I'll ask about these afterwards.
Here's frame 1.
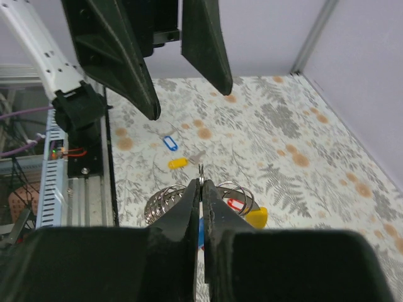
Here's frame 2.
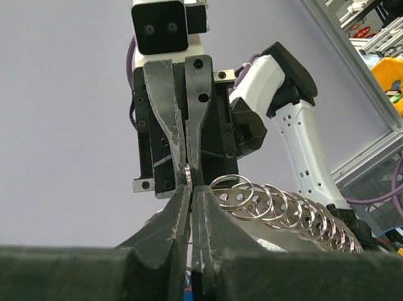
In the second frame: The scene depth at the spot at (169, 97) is twenty-one centimetres.
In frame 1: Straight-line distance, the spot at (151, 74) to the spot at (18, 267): eighty-five centimetres.
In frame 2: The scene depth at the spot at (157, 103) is twenty-one centimetres.
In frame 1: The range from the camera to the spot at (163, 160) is fifty-seven centimetres.
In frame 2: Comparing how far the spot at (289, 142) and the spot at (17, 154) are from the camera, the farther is the spot at (17, 154).
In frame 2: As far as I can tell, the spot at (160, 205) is eighty-four centimetres from the camera.
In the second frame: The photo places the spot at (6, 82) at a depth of seventy-three centimetres.
